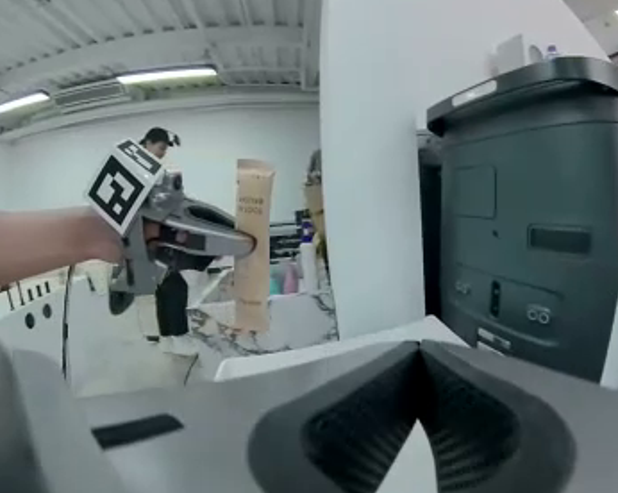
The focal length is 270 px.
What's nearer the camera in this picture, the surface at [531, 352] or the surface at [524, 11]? the surface at [531, 352]
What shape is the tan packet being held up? a long, narrow rectangle
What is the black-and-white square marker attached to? the handheld gripper
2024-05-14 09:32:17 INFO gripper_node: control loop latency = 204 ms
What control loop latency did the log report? 204 ms
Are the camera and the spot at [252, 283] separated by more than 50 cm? no
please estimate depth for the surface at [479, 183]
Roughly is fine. 50 cm
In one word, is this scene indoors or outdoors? Indoors
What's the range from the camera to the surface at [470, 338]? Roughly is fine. 60 cm
